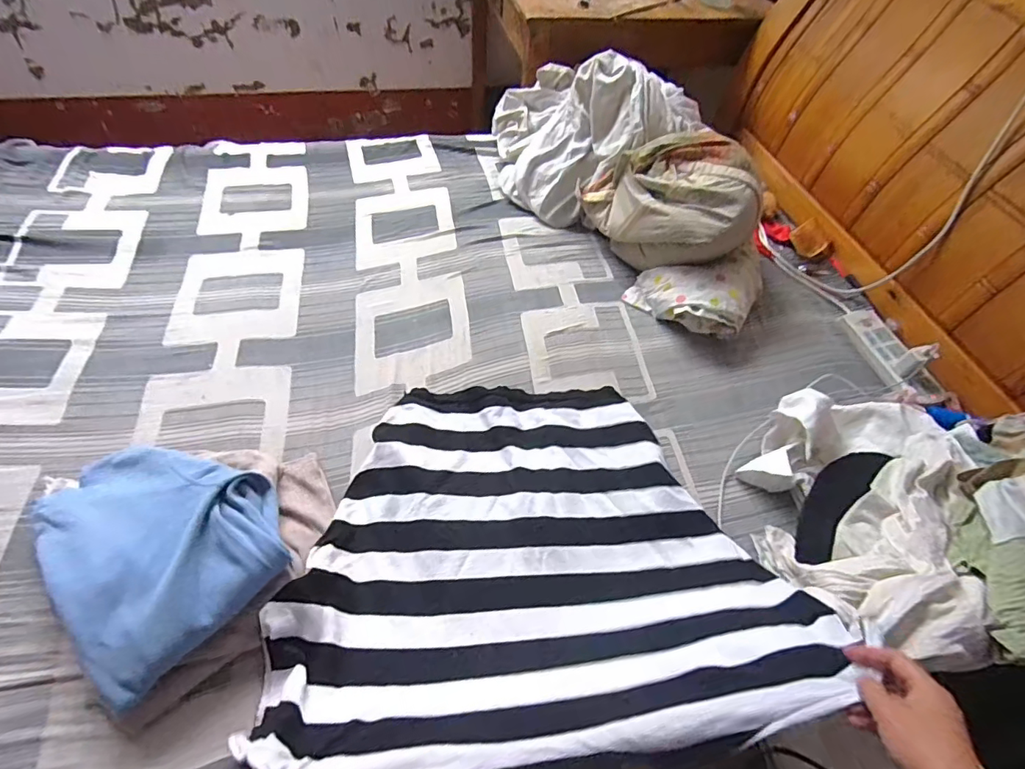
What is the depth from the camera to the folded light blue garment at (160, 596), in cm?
60.2
